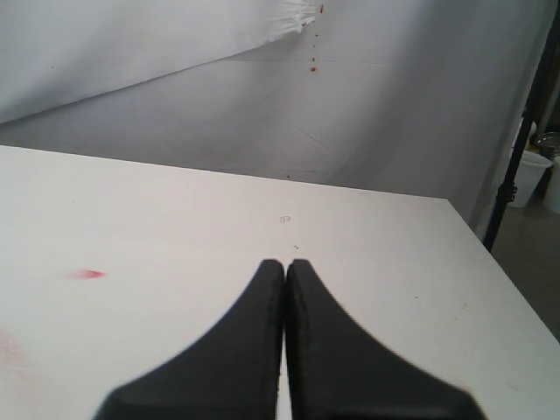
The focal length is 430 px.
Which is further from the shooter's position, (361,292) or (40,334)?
(361,292)

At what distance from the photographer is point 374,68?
925mm

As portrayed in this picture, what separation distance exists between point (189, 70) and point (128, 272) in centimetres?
58.0

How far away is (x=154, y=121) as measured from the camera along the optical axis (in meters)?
0.960

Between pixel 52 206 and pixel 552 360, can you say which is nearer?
pixel 552 360

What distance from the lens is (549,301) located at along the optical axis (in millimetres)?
1738

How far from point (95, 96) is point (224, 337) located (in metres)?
0.968

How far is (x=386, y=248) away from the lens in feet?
1.852

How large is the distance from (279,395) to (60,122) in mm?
839

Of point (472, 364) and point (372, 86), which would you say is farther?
point (372, 86)

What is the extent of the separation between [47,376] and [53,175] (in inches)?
14.36

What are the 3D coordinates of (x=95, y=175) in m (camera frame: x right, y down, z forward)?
(-0.269, -0.025, 0.637)

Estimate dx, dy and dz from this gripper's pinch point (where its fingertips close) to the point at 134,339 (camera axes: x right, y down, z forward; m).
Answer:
(-0.125, 0.091, 0.249)

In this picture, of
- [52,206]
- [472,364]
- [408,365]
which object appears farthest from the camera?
[52,206]

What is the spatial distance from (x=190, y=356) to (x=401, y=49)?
942 mm

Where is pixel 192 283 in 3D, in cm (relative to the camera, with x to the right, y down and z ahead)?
(-9.0, 9.4, 44.7)

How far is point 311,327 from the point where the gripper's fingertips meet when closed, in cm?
4.1

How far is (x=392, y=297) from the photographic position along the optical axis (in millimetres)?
473

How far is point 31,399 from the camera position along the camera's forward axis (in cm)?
30.7

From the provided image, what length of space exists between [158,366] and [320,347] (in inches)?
12.43

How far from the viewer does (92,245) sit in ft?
1.581

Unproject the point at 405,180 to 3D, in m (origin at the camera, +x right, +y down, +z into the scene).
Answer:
(0.305, -0.029, 1.045)

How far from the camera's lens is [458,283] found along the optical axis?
0.513 metres

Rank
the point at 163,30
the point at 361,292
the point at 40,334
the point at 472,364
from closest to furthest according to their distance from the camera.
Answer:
the point at 40,334 → the point at 472,364 → the point at 361,292 → the point at 163,30

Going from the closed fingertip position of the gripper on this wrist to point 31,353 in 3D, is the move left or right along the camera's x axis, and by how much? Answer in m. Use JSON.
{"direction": "left", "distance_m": 0.197}

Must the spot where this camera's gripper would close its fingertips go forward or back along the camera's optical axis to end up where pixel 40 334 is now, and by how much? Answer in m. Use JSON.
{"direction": "forward", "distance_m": 0.240}

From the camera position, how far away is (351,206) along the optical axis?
0.664 meters
